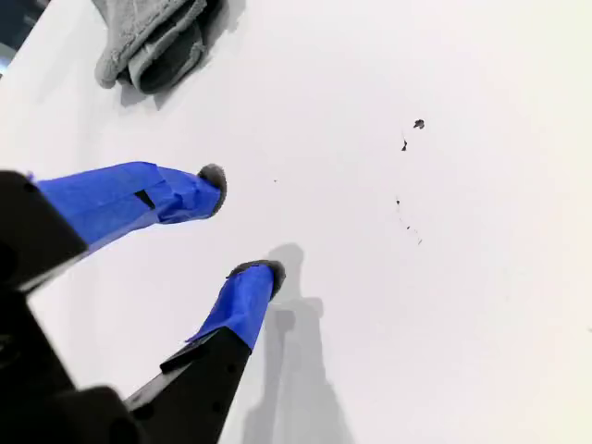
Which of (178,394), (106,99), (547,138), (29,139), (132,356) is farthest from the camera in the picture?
(29,139)

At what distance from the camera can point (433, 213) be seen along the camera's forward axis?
116mm

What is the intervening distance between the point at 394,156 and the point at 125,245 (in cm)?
15.7

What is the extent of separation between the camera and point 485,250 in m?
0.10

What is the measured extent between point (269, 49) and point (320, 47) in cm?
3.0

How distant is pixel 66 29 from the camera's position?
0.39 meters

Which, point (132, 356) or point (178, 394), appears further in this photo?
point (132, 356)

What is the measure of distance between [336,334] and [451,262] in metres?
0.04

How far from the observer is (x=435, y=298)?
110mm

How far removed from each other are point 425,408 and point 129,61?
0.689 feet

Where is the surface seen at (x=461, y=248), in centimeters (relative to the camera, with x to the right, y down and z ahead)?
(4.2, 0.7, 10.9)

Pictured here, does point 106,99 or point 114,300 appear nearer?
point 114,300

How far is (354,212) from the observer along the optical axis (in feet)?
0.44

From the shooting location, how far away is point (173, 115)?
22.0 centimetres

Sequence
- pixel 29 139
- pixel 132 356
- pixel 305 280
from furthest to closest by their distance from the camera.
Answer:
1. pixel 29 139
2. pixel 132 356
3. pixel 305 280

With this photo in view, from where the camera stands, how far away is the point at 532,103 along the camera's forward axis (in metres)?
0.11

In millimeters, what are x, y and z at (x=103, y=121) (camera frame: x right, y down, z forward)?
(-131, -67, 280)

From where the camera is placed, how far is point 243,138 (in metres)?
0.18

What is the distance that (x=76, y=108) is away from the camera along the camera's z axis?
0.32 metres

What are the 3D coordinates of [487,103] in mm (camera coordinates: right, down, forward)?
(51, -32, 114)

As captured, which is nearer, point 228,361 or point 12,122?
point 228,361

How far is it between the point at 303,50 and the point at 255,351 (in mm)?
116

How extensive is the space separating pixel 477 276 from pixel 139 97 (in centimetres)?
22.2
